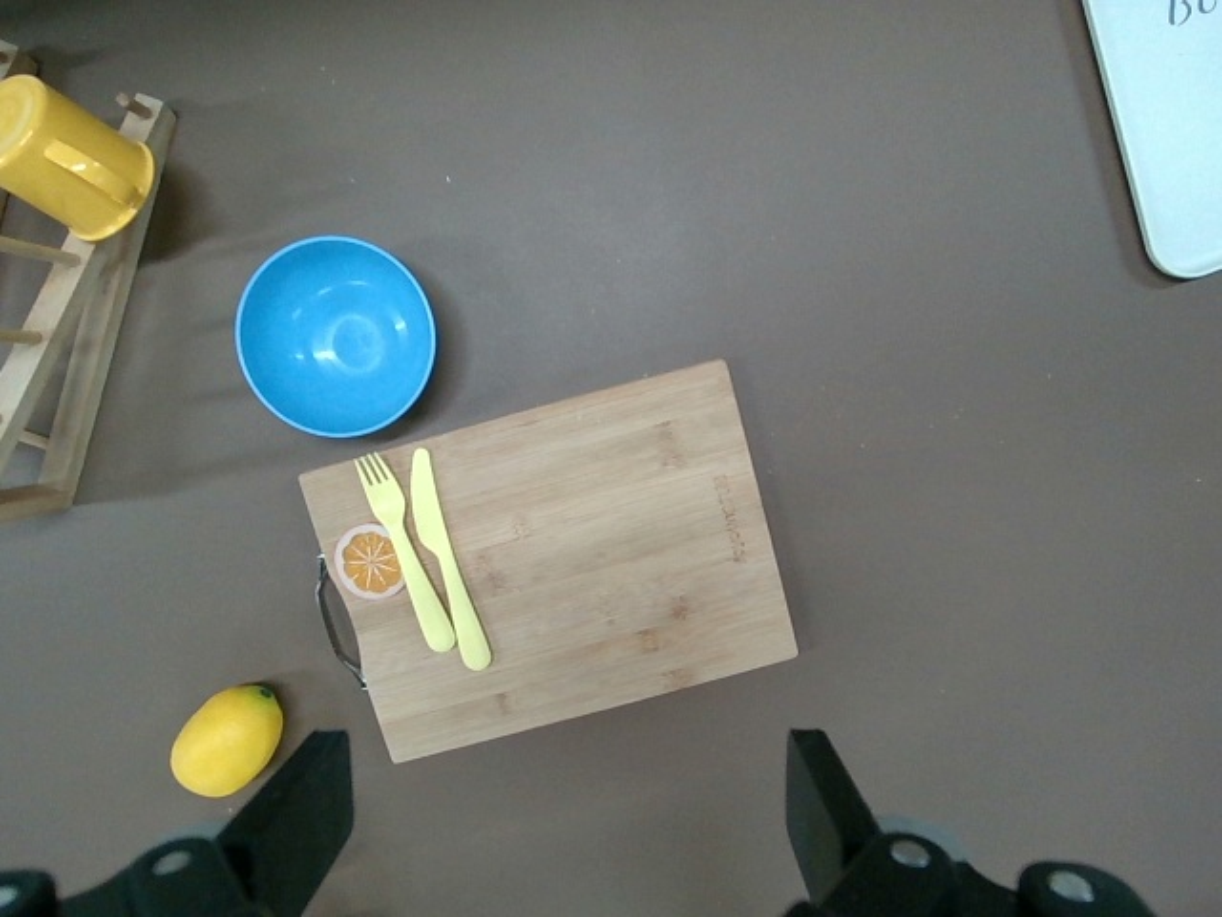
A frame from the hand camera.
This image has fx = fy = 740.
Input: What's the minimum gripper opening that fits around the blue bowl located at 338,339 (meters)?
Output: Best guess: 0.136 meters.
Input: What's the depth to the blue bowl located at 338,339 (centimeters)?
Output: Estimated at 53.9 centimeters.
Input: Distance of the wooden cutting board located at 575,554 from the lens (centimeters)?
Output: That's 56.1 centimeters.
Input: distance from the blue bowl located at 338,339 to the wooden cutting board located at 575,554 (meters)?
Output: About 0.236 meters.
